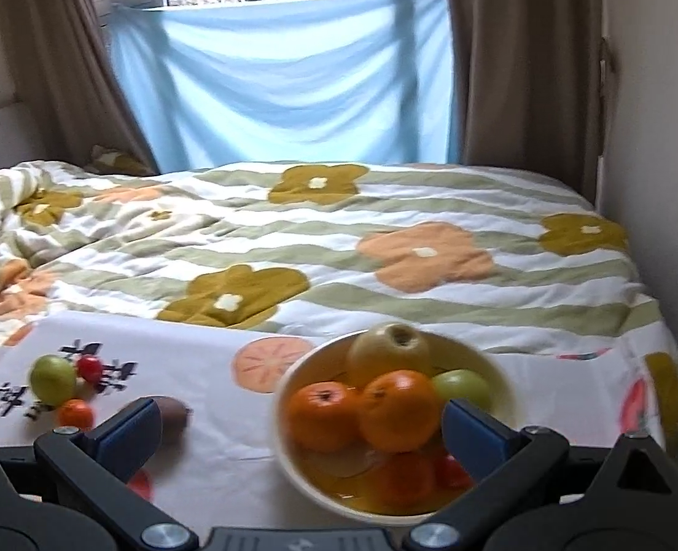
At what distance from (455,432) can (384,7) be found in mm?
1606

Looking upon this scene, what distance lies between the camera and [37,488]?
0.071 m

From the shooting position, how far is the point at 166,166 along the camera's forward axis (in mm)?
1793

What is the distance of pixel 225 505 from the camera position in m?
0.304

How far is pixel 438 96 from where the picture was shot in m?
1.536

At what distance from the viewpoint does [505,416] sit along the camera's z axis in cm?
33.6

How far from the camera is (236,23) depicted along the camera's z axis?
1.473 meters

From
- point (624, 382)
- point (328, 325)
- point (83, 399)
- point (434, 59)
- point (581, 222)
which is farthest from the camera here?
point (434, 59)

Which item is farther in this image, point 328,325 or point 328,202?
point 328,202

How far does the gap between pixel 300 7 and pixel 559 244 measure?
3.853 feet

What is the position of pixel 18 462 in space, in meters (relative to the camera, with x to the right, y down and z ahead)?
(-0.063, 0.037, 0.069)

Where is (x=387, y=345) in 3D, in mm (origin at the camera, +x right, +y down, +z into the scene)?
(38, 55, 356)

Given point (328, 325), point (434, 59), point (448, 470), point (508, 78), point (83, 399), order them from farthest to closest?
point (434, 59), point (508, 78), point (328, 325), point (83, 399), point (448, 470)

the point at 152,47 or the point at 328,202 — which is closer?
the point at 328,202

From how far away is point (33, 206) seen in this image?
1207 mm

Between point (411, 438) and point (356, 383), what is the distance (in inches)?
3.30

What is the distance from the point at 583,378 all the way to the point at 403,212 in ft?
2.542

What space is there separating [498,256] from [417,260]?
18.3cm

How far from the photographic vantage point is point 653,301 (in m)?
0.703

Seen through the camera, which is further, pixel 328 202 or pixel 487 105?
pixel 487 105

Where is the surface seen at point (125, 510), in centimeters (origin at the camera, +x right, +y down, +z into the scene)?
(-3.3, 3.7, 5.9)

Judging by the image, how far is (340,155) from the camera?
66.37 inches

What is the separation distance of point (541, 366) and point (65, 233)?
4.025ft
